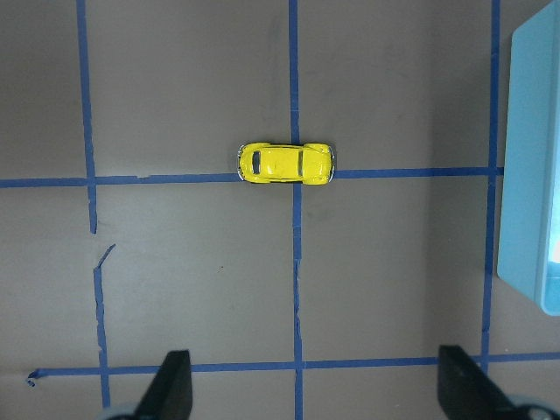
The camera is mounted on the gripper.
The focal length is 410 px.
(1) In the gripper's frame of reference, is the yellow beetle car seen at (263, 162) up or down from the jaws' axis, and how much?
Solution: up 7.8 cm
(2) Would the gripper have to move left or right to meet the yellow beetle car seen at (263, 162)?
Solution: left
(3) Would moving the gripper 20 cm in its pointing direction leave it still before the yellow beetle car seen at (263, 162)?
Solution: yes
